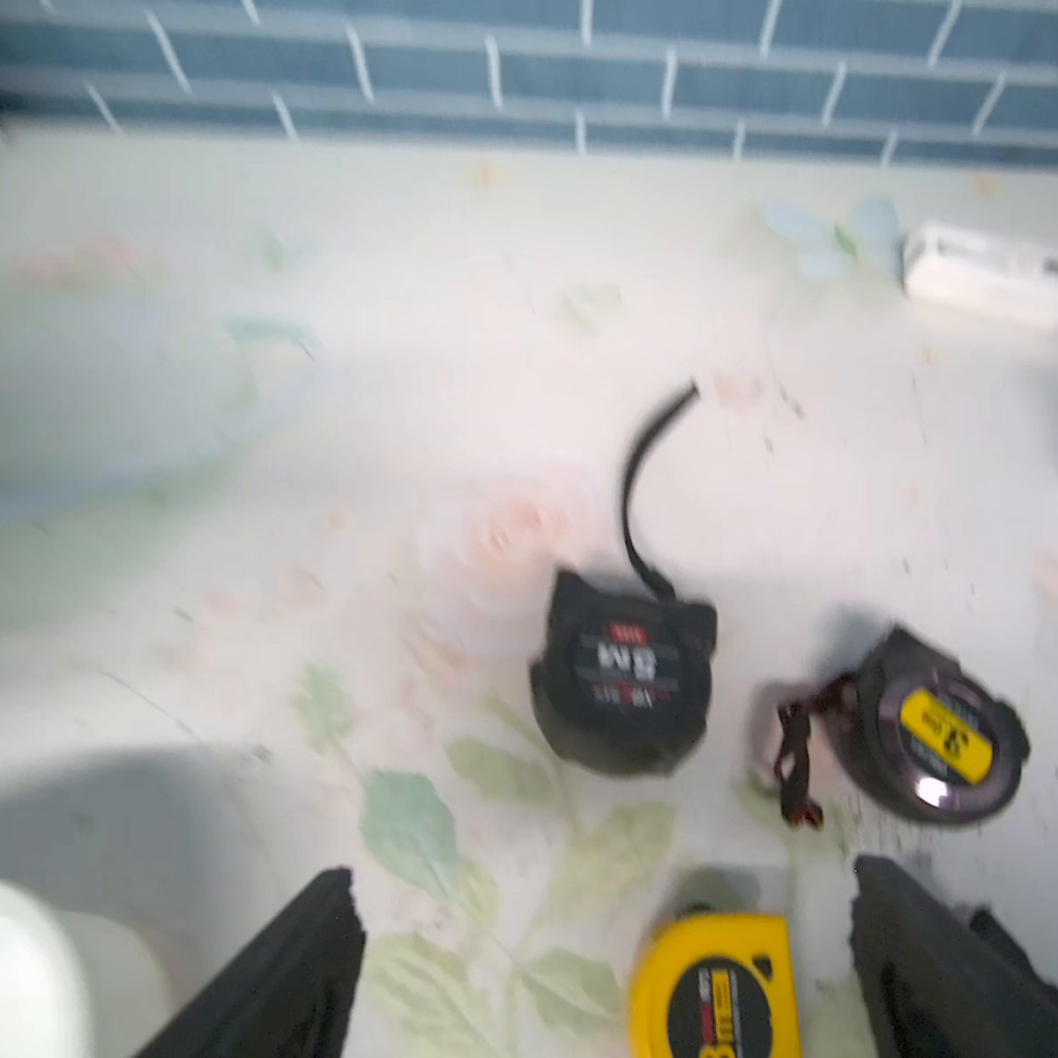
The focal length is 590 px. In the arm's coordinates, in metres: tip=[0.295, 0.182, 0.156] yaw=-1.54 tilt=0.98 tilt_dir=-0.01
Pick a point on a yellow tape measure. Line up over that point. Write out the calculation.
Yellow tape measure: at (717, 994)
Where the gripper would land: (571, 901)
Offset right in the picture ≈ 0.045 m
Offset up in the picture ≈ -0.024 m
Picture right, in the arm's axes = (cos(yaw), sin(yaw)) = (cos(-1.54), sin(-1.54)) = (0.031, -1.000)
Picture up, in the arm's axes = (-sin(yaw), cos(yaw)) = (1.000, 0.031)
Move = offset right · picture right + offset up · picture up = 0.045 · (0.031, -1.000) + (-0.024) · (1.000, 0.031) = (-0.023, -0.046) m
Goal = tip + move = (0.295, 0.182) + (-0.023, -0.046) = (0.272, 0.136) m
Distance to move = √((-0.023)² + (-0.046)²) = 0.051 m
Lined up before moving (within 0.02 m)? 0.051 ≥ 0.02, so no
